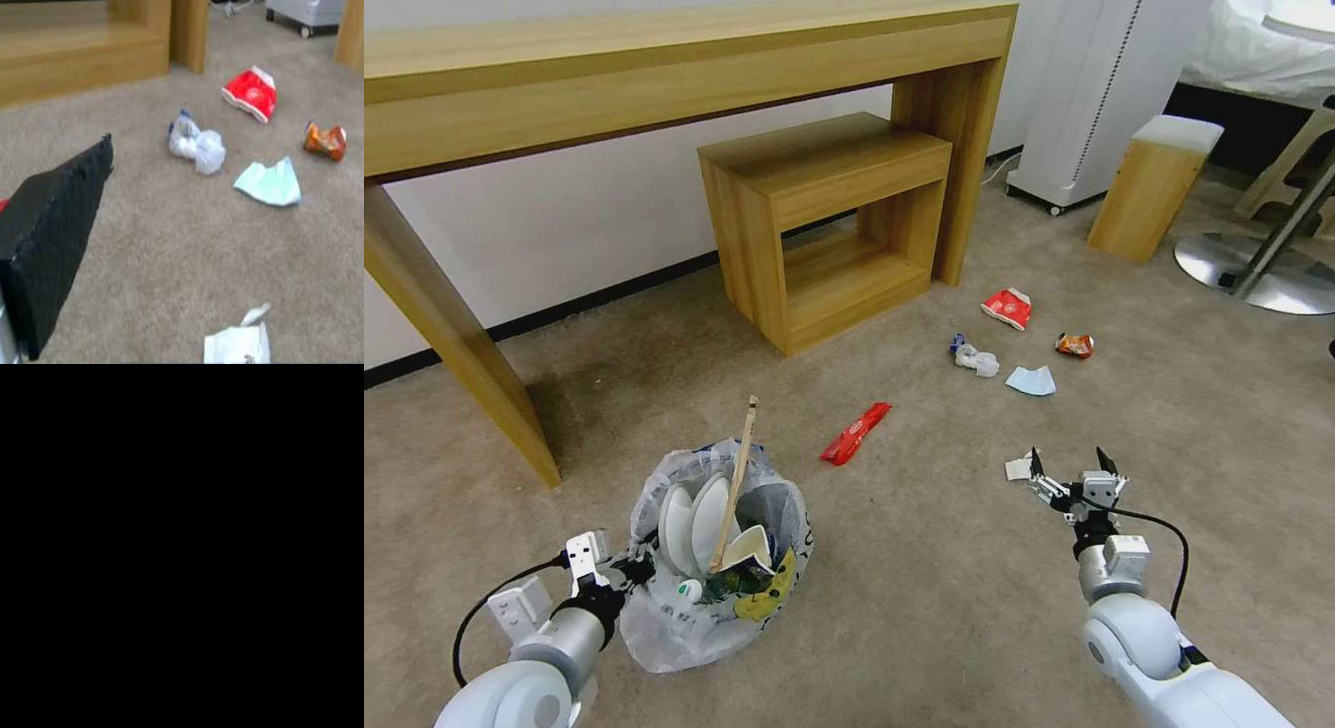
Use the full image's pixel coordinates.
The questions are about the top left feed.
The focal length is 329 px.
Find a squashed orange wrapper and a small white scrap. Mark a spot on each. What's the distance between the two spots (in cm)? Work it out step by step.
Squashed orange wrapper: pixel (326, 140), depth: about 75.0 cm
Small white scrap: pixel (238, 341), depth: about 39.9 cm
Difference in the image plane: about 29.0 cm
Depth difference = 75.0 - 39.9 = 35.1 cm
Distance = sqrt(difference in the image plane^2 + depth difference^2) = sqrt(29.0^2 + 35.1^2) = 45.5 cm
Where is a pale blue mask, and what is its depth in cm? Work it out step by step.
Location: (269, 182)
Edge pixels: (237, 189), (297, 180)
Size in the image = sqrt((297 - 237)^2 + (189 - 180)^2) = 61 px
Real size: about 11.7 cm
Depth = focal length * real size / size in the image = 329 * 11.7 / 61 = 63.1 cm
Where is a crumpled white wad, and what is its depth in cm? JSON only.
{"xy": [197, 145], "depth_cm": 65.8}
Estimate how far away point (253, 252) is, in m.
0.523
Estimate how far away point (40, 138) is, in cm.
67.1
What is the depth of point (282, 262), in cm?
51.5
